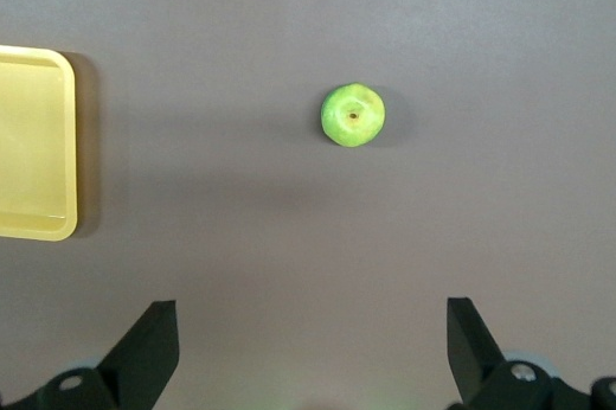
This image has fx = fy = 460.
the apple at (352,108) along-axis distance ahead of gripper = 15.6 inches
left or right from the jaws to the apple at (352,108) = right
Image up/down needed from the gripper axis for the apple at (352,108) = up
